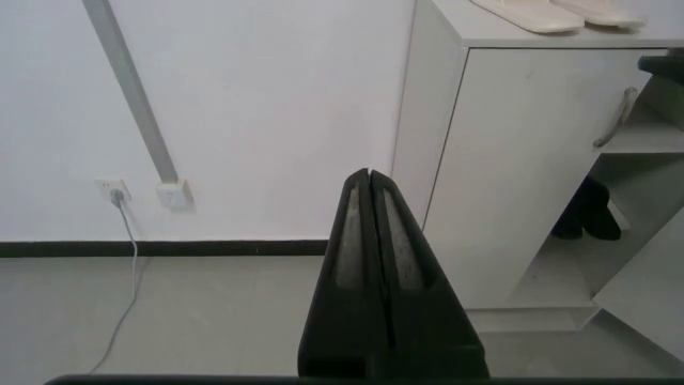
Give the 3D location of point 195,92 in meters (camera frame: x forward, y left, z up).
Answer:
(0.679, 0.278, 0.204)

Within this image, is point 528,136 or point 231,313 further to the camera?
point 231,313

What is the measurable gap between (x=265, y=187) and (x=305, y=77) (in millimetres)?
288

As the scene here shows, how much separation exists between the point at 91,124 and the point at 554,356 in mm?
1183

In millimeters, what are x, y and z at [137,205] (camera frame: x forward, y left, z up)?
(857, 494, -21)

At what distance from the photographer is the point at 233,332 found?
33.43 inches

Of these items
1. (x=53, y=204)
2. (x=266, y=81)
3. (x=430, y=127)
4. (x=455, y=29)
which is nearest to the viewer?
(x=455, y=29)

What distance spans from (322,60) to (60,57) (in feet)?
1.547

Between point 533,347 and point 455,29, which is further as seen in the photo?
point 533,347

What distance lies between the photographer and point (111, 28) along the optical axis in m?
0.594

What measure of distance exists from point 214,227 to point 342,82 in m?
0.508

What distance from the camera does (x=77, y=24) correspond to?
59.2 cm

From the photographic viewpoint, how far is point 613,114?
450 mm

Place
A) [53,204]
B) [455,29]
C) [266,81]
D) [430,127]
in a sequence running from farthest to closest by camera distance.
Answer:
[53,204], [266,81], [430,127], [455,29]

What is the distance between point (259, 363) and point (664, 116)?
95.3 cm

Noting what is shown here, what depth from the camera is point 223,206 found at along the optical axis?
87.0 centimetres

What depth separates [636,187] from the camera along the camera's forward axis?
2.203ft

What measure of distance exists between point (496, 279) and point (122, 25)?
847 mm

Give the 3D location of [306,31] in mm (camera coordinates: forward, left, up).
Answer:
(619, 56, 295)

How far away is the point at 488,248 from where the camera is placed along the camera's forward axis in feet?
2.068

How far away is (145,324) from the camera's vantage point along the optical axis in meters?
0.854

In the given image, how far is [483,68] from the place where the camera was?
39.6 centimetres
